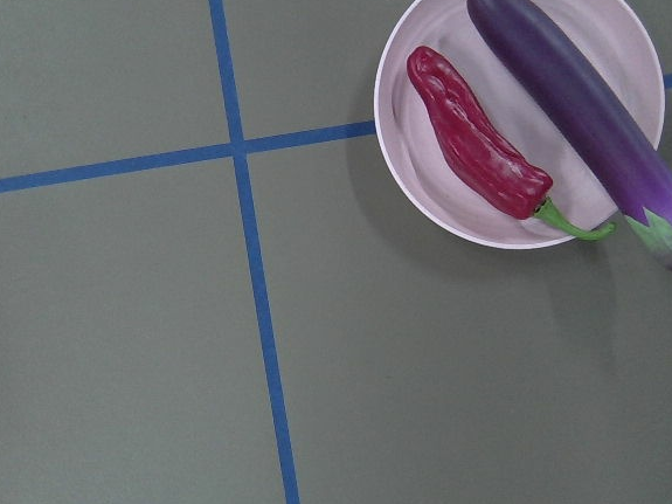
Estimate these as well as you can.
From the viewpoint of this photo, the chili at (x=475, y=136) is 14.3 inches away.
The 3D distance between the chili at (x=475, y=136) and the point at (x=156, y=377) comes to 11.3 inches.
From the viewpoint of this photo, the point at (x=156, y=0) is 15.7 inches away.
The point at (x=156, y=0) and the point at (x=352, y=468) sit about 14.8 inches from each other.
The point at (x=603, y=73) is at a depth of 15.6 inches.
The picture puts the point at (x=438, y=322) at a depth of 15.9 inches.
